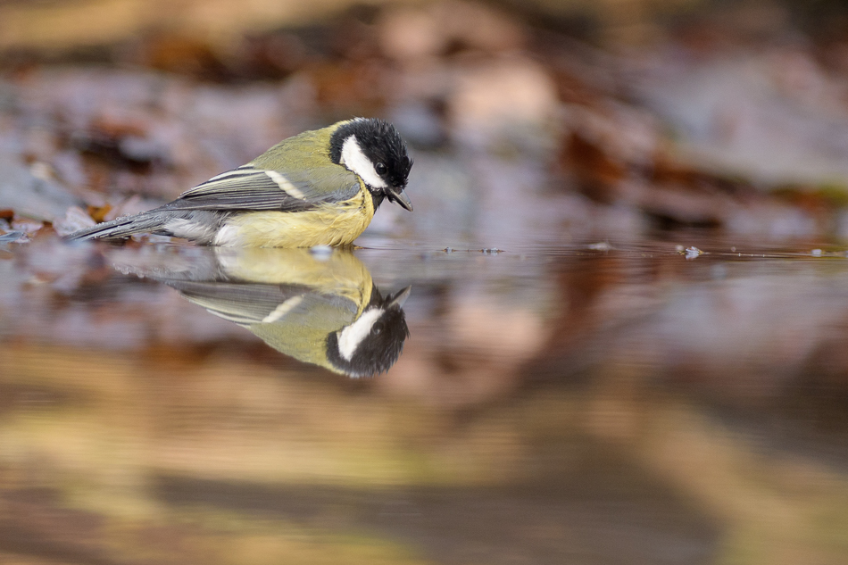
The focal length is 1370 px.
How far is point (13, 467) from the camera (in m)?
0.258
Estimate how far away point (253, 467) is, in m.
0.260
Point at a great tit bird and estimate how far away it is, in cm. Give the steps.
Pixel: (287, 193)
Opposite edges: (68, 238), (411, 161)
Size in pixels = √((411 - 68)² + (238 - 161)²) = 352 px
Actual size ≈ 13.0 cm
Distance from the camera = focal length · actual size / size in pixels = 1370 · 13.0 / 352 = 50.6 cm
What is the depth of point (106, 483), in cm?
25.5
